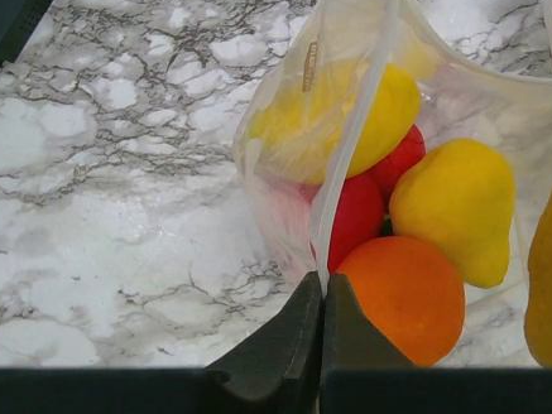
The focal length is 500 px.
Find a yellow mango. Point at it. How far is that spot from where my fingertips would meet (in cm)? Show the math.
Where the fingertips would meet: pixel (327, 283), depth ≈ 14.9 cm
Yellow mango: pixel (454, 201), depth ≈ 26.1 cm
Forward = object depth - fingertip depth = 26.1 - 14.9 = 11.2 cm
Right of the fingertips ≈ 6.1 cm
Down from the fingertips ≈ -2.9 cm
Straight-line distance = √(forward² + right² + down²) = √(11.2² + 6.1² + (-2.9)²) = 13.1 cm
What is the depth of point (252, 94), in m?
0.36
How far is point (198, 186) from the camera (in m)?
0.37
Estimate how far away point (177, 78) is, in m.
0.36
